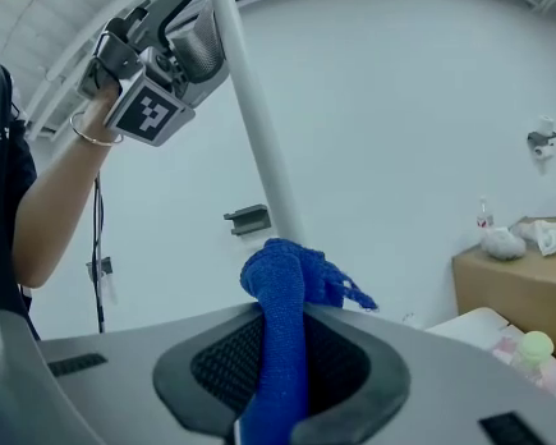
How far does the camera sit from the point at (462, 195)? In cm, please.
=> 66.6
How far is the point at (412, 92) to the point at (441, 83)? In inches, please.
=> 8.6
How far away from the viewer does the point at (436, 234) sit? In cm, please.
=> 69.3
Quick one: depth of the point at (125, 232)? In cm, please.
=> 106.9
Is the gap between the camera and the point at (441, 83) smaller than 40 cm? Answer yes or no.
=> no
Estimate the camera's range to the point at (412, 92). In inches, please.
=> 28.4
